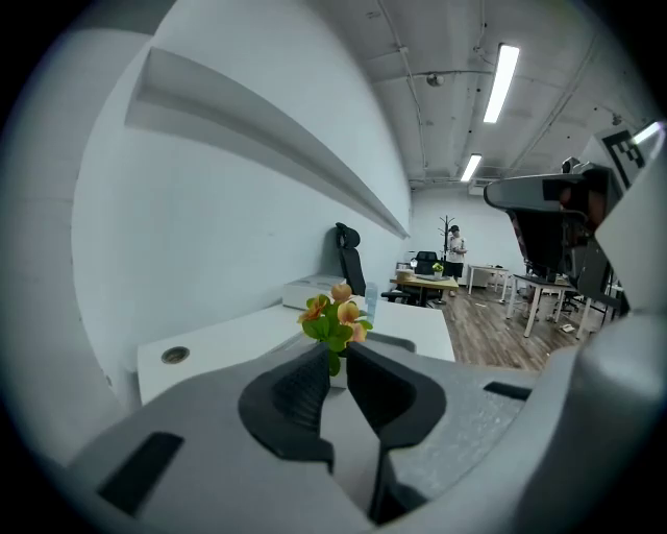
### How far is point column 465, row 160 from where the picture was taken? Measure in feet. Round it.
Around 9ft.

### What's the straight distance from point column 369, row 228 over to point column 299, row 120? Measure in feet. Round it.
Around 5ft.

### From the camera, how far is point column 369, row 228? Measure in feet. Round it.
Around 6ft.

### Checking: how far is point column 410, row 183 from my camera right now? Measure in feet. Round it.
Around 14ft.

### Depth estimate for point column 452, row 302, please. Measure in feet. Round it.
Around 9ft.

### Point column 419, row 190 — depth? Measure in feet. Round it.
Around 15ft.

